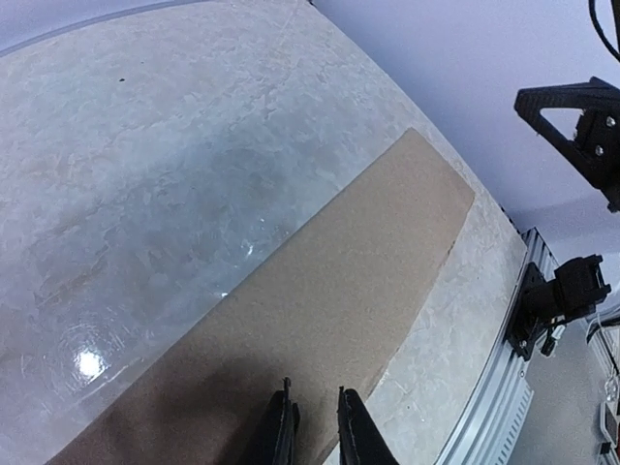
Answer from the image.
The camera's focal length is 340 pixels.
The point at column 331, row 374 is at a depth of 11.1 cm.
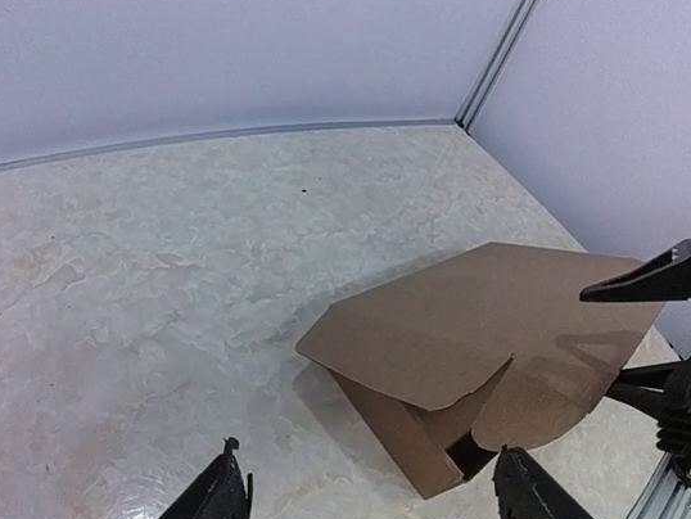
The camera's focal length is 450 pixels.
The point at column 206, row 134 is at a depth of 63.8 cm.
